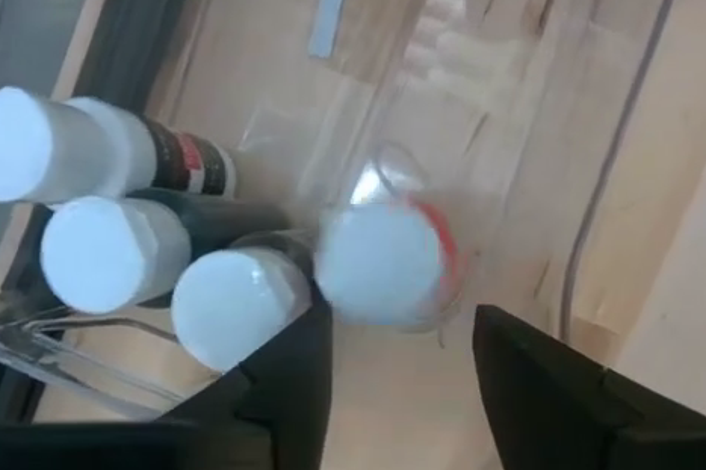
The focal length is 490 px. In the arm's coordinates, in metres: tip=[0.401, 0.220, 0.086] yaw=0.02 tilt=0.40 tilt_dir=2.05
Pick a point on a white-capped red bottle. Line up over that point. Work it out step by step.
White-capped red bottle: at (389, 265)
Spot straight below the gripper: (415, 325)
Offset right in the image ≈ -0.004 m
Offset up in the image ≈ 0.014 m
Image right, in the arm's axes = (cos(yaw), sin(yaw)) = (cos(0.02), sin(0.02)) = (1.000, 0.020)
Image up, in the arm's axes = (-sin(yaw), cos(yaw)) = (-0.020, 1.000)
Move = offset right * image right + offset up * image up = -0.004 * (1.000, 0.020) + 0.014 * (-0.020, 1.000) = (-0.004, 0.014) m
Target = tip + move = (0.401, 0.220) + (-0.004, 0.014) = (0.397, 0.234) m
Distance to move = sqrt((-0.004)^2 + 0.014^2) = 0.015 m
Lined up before the move (within 0.02 m)? 0.015 < 0.02, so yes
